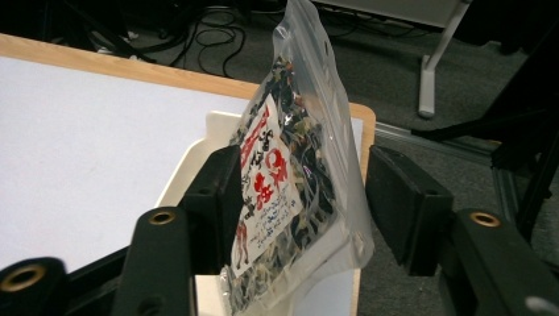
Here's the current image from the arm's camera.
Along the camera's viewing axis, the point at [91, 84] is 0.45 m out.
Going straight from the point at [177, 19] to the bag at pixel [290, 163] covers 1.70 m.
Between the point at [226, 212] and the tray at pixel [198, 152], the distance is 0.26 m.
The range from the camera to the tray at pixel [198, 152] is 0.32 m.
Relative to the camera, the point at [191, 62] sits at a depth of 1.50 m.
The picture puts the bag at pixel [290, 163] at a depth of 0.17 m.
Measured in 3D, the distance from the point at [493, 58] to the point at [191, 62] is 1.67 m.
